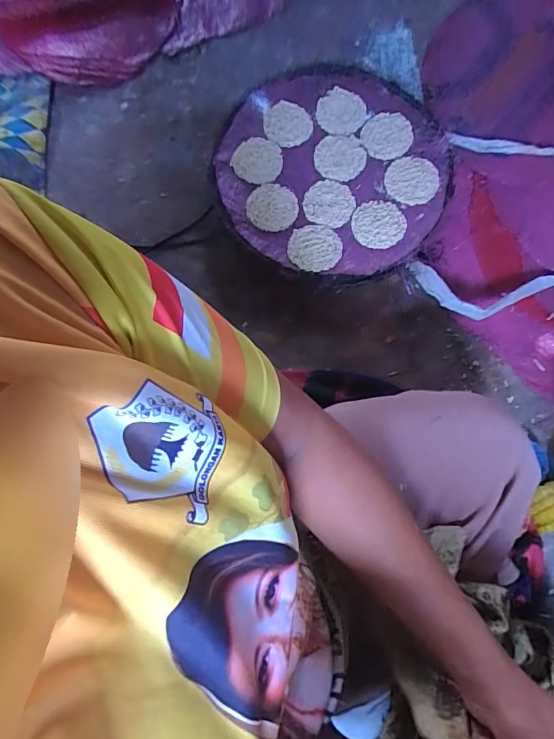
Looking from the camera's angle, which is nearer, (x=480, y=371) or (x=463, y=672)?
(x=463, y=672)

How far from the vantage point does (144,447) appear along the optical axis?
223mm

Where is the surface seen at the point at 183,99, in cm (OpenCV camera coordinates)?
(-16.1, -46.6, 76.8)

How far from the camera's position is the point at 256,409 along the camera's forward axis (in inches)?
12.20

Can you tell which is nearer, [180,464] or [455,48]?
[180,464]

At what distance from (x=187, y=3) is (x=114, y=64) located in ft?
0.579

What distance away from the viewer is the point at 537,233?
2.227 ft

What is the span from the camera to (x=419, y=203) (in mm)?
668

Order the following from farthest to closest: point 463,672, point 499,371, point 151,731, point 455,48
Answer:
point 455,48
point 499,371
point 463,672
point 151,731

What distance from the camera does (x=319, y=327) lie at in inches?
25.84

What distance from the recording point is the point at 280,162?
694 millimetres

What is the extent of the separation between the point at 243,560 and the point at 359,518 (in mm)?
124

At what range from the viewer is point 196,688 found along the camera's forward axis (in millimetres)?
221

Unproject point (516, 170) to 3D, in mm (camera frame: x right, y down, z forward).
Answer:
(374, -310, 694)

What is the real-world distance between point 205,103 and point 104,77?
178 mm

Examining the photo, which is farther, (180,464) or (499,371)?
(499,371)

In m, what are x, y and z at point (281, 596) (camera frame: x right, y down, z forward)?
(0.003, 0.144, 0.282)

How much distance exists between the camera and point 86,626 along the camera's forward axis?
0.193 meters

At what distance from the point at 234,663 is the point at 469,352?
1.794ft

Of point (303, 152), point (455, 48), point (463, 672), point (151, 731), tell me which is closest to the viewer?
point (151, 731)

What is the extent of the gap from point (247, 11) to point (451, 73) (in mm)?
388

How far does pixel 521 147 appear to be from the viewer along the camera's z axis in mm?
685

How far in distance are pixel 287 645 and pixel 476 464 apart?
0.748 feet
